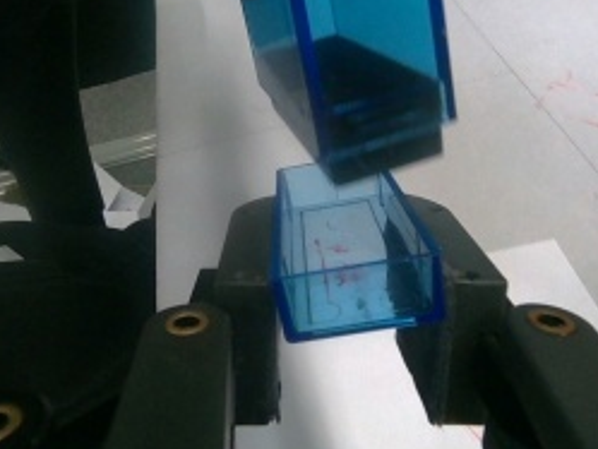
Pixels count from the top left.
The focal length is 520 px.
<question>camera to the spot at column 368, row 289 distance pls
Use a full sentence.</question>
<answer>From the viewpoint of this photo, the spot at column 368, row 289 is 3.0 in away.</answer>
<question>How far away does the spot at column 517, row 440 sit from the point where this was shot? Use a full sentence.</question>
<answer>In this image, the depth of the spot at column 517, row 440 is roughly 2.7 in.</answer>
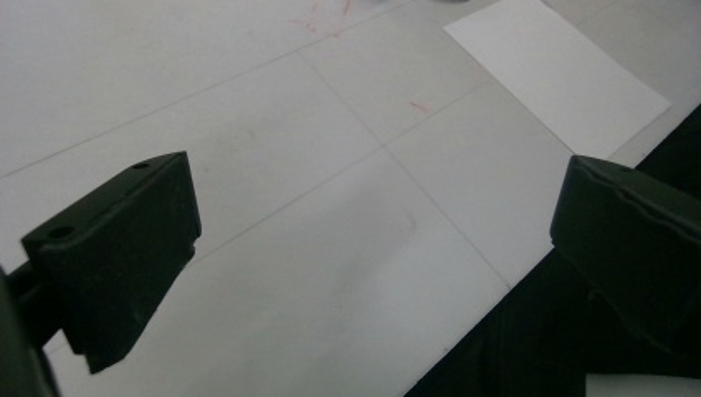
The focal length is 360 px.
<question>camera to the spot at column 278, row 141 distance pls
Use a full sentence.</question>
<answer>From the viewpoint of this photo, the spot at column 278, row 141 is 8.2 in away.</answer>
<question>How far away does the spot at column 635, row 181 sit from the point where this was shot? Use a full sentence.</question>
<answer>In this image, the depth of the spot at column 635, row 181 is roughly 2.9 in.</answer>
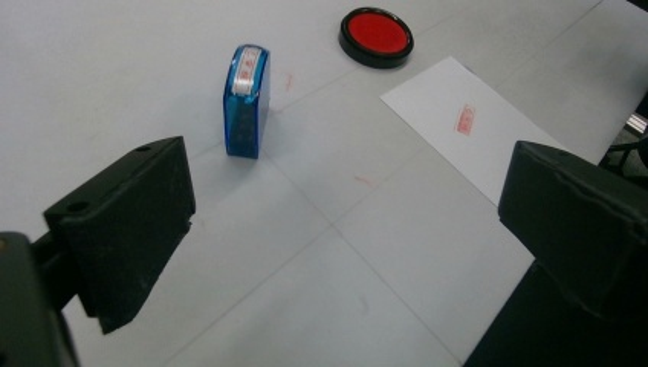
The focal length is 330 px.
<question>camera to the spot at column 329, row 210 distance pls
Use a full sentence.</question>
<answer>From the viewpoint of this photo, the spot at column 329, row 210 is 8.4 in away.</answer>
<question>How far away does the spot at column 222, row 173 sit from the point where this was shot? Use a full sentence.</question>
<answer>In this image, the depth of the spot at column 222, row 173 is roughly 8.4 in.</answer>
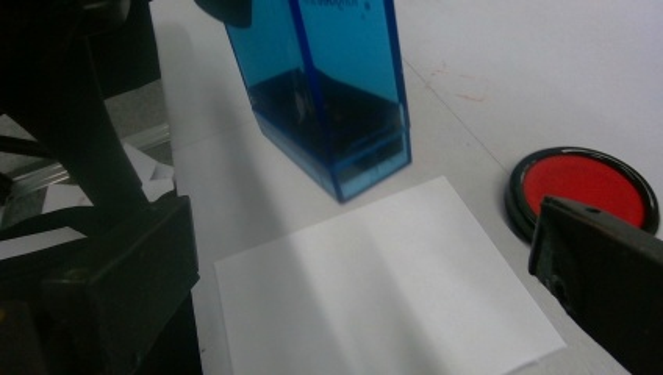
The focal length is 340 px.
<question>camera to the spot at column 466, row 46 distance pls
Use a full sentence.</question>
<answer>From the viewpoint of this photo, the spot at column 466, row 46 is 11.0 in away.</answer>
<question>How far away does the spot at column 202, row 191 sit from the point where this was shot? Use a full sentence.</question>
<answer>In this image, the depth of the spot at column 202, row 191 is roughly 9.0 in.</answer>
